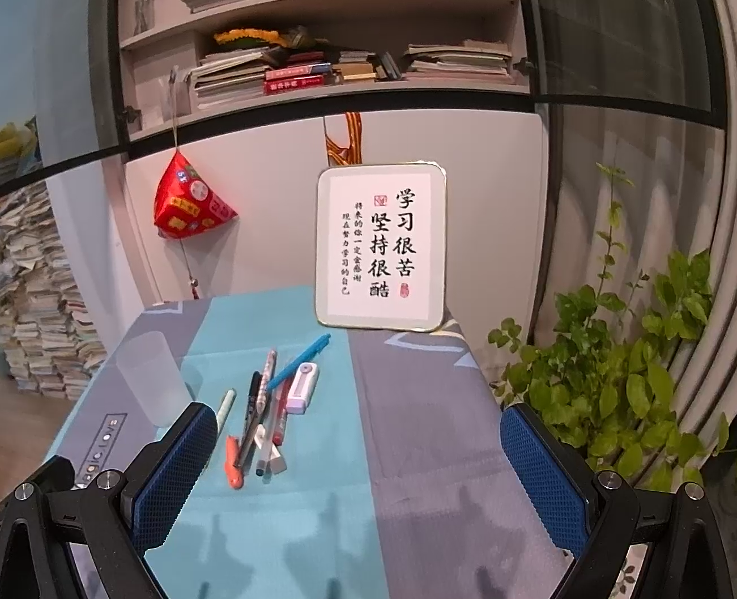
How much distance separates the camera from the surface at x=478, y=450? around 12.1 inches
how far away is the surface at x=229, y=290 from the surface at x=257, y=564 around 29.1 inches
From where this photo was taken, how far away is the surface at x=397, y=511? around 10.3 inches
From where the camera sits, does the surface at x=229, y=290 lie nearer than the surface at x=361, y=506? Reply YES or NO. NO
